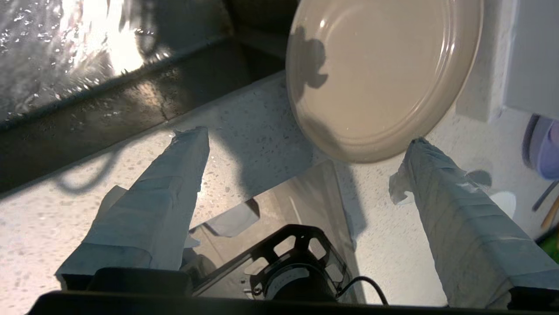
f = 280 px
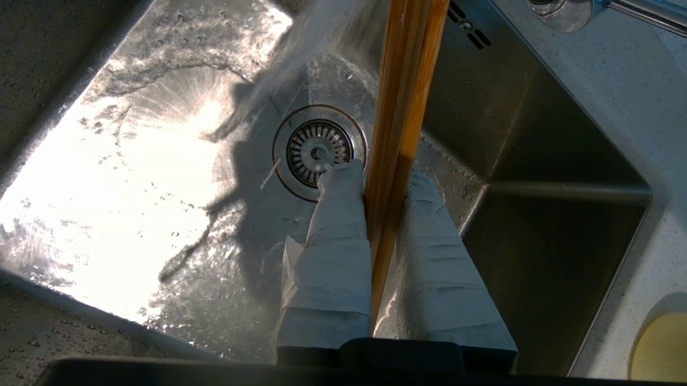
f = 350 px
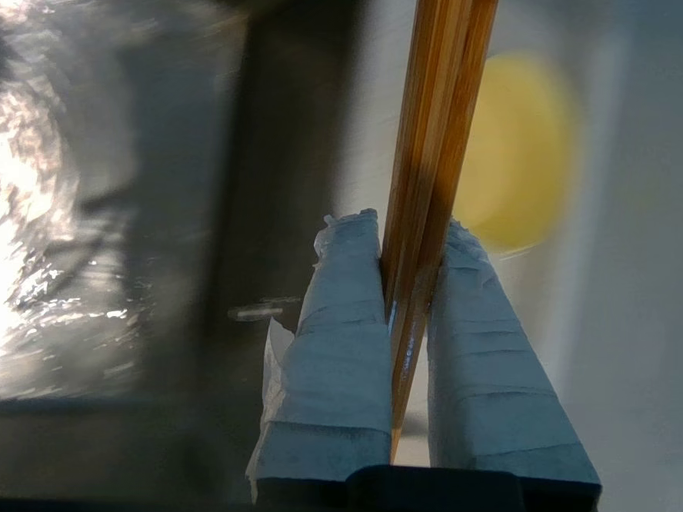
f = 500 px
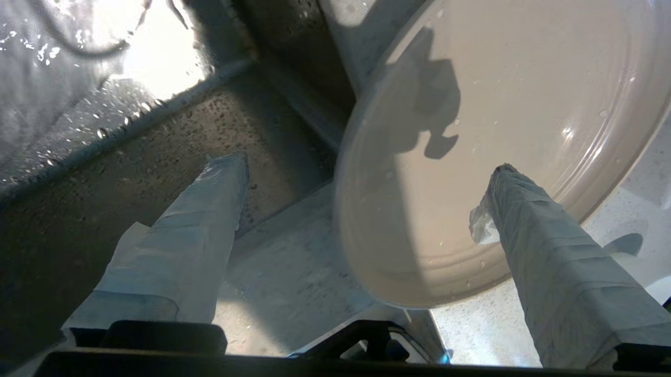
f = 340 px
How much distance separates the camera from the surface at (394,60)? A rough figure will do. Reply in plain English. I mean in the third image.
0.31 m or so.
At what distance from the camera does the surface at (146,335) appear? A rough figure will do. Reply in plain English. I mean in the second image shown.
That's 0.37 m.
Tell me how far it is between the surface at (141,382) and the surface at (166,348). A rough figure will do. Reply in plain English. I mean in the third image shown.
They're about 0.04 m apart.
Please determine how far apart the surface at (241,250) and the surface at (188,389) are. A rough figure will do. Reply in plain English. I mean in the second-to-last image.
It's about 0.14 m.
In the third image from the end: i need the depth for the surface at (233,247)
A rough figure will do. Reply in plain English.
The surface at (233,247) sits about 0.40 m away.
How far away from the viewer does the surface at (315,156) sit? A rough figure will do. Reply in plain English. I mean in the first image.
0.28 m or so.
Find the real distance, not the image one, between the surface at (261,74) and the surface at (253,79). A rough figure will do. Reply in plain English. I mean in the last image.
It comes to 0.01 m.
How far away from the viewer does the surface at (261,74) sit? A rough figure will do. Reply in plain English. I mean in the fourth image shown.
Maybe 0.33 m.
